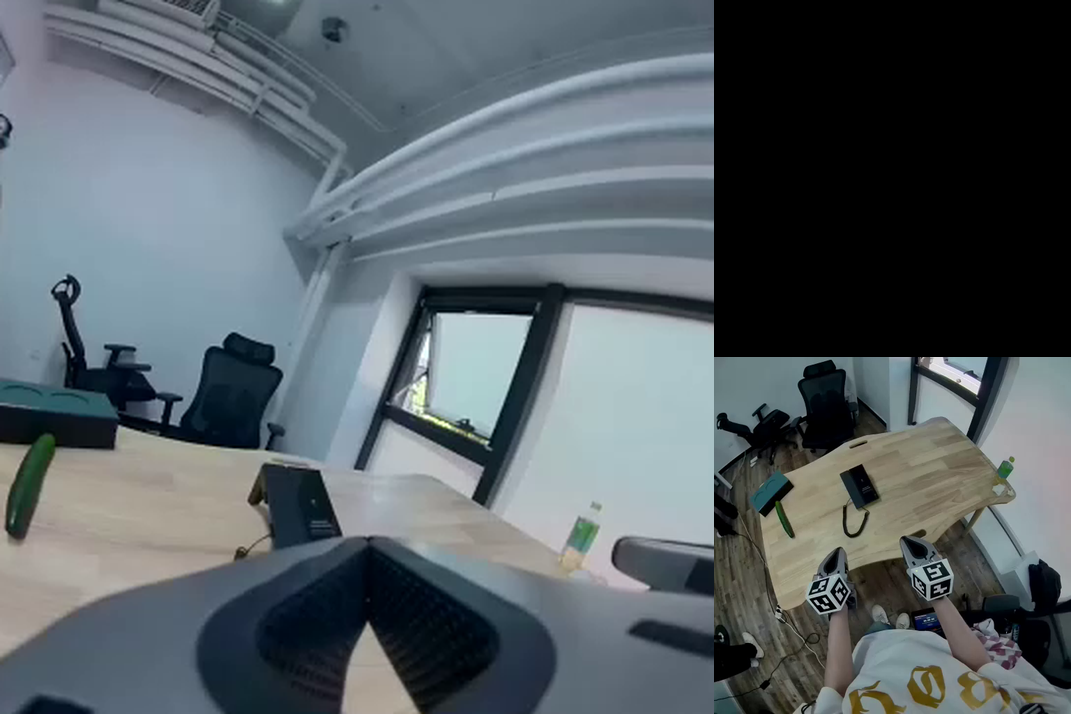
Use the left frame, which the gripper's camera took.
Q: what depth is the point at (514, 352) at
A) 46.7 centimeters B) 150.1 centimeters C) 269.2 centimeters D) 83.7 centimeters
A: B
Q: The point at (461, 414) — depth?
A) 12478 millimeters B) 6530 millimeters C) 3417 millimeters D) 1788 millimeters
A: D
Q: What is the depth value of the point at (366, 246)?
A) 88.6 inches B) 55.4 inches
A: A
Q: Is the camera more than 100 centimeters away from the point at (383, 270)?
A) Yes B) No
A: A
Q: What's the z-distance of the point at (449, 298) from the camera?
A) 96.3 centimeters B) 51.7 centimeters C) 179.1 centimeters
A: C
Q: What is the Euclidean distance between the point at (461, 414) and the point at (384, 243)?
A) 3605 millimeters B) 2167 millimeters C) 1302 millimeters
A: C
